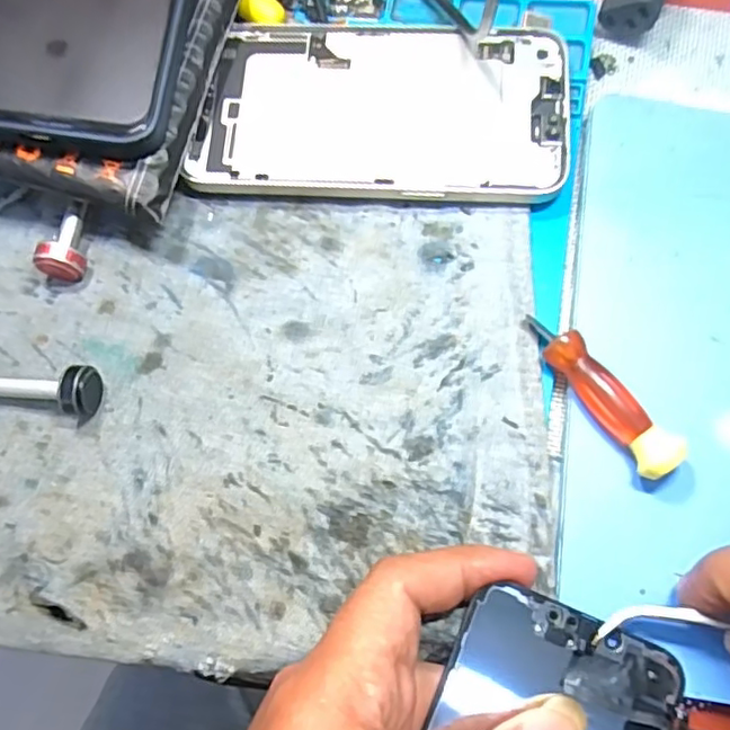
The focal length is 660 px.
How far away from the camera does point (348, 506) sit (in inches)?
8.56

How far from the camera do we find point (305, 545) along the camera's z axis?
0.216m

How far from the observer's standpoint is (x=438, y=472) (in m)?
0.216

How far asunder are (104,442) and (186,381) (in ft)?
0.115

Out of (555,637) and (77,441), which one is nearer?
(555,637)

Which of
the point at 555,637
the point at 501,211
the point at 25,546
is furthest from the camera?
the point at 501,211

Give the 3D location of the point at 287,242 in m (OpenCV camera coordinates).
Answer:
(-0.029, -0.046, 0.251)

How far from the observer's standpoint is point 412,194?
0.800ft

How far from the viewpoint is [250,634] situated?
0.208 metres

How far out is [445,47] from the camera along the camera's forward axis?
25.8cm

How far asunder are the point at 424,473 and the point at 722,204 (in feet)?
0.489

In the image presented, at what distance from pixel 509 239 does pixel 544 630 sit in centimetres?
13.3

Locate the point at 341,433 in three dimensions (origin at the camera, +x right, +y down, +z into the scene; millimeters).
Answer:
(-8, 23, 226)

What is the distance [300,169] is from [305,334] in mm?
63

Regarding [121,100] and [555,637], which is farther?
[121,100]

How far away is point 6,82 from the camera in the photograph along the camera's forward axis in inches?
8.96

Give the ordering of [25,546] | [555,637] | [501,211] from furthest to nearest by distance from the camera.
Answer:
[501,211]
[25,546]
[555,637]

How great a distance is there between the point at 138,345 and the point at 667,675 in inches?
8.08

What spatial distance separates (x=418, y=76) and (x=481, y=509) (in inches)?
6.47

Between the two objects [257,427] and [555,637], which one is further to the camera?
[257,427]

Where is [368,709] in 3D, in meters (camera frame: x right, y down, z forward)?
(0.001, 0.088, 0.168)

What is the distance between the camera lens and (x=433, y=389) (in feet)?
0.754

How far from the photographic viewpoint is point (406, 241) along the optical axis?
24.8cm
